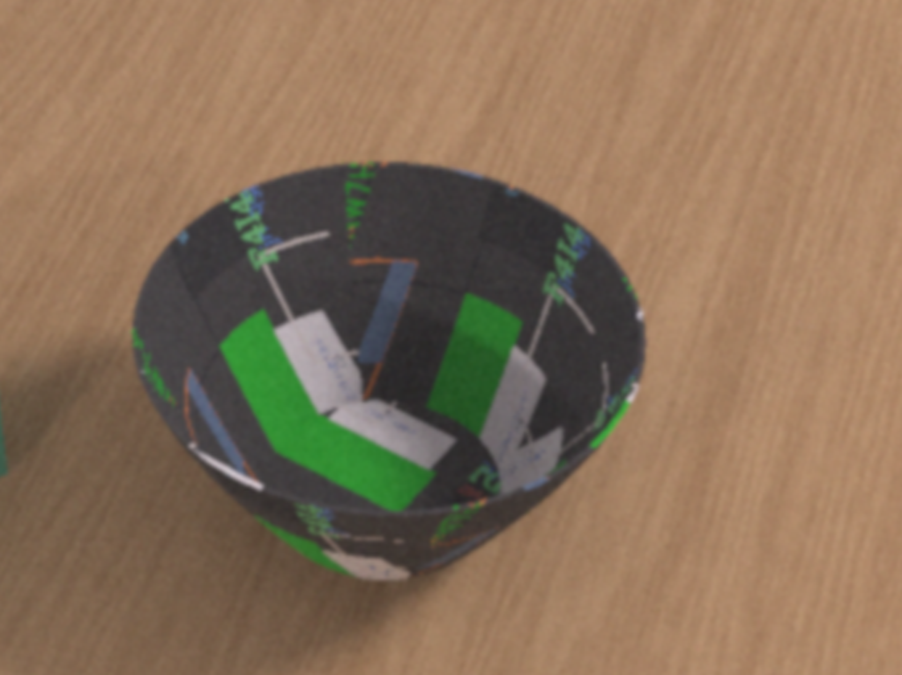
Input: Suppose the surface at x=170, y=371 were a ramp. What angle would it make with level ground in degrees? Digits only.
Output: 63
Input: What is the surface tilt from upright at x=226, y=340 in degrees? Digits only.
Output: 29
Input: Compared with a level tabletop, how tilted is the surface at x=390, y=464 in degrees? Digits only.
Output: 0
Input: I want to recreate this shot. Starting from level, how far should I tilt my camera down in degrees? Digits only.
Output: 43
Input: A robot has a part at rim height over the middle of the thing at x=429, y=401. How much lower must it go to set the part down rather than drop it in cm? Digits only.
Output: 7
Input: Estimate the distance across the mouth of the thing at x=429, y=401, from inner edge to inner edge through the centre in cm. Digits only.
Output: 16
